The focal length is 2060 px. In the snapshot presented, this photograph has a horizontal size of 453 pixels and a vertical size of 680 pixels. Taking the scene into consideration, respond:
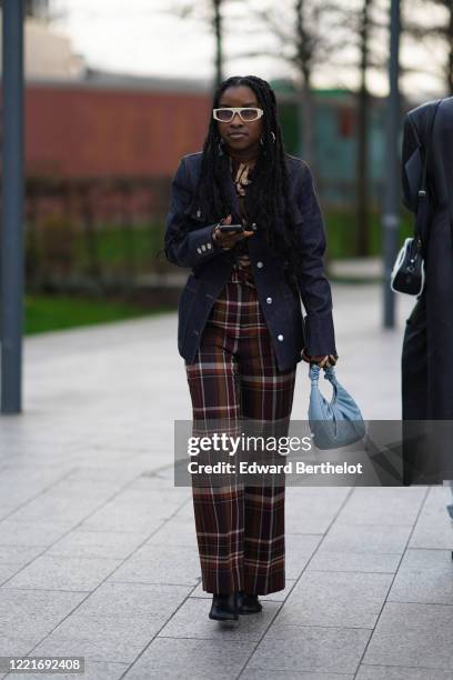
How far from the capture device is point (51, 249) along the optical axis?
30724 mm

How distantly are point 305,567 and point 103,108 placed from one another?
4327 centimetres

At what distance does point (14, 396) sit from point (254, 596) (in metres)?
6.49

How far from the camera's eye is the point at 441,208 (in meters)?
7.36

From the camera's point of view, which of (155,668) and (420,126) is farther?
(420,126)

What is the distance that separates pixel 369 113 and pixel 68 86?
1114 centimetres

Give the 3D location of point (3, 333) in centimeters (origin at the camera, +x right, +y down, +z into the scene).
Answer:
(-144, -4, 1328)

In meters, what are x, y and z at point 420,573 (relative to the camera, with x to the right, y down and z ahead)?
(0.72, 0.87, 7.65)

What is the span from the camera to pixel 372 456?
10.1m

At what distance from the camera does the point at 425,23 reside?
1645 inches

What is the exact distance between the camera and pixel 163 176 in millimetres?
30612

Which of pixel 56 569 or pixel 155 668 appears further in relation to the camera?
pixel 56 569

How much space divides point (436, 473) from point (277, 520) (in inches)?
34.3

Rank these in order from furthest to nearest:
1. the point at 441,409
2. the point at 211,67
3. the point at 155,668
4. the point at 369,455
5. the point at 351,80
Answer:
the point at 351,80 → the point at 211,67 → the point at 369,455 → the point at 441,409 → the point at 155,668

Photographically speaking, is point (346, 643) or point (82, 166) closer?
point (346, 643)

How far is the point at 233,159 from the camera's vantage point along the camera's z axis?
6791 mm

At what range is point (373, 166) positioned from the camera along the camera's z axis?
69422mm

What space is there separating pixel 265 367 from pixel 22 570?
1571 mm

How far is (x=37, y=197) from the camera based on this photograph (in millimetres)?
31197

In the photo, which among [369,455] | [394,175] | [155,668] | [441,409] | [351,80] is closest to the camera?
[155,668]

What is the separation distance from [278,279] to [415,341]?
1.05 m

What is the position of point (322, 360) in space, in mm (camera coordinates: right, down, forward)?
(312, 67, 6696)

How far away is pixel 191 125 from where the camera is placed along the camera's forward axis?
5415 centimetres
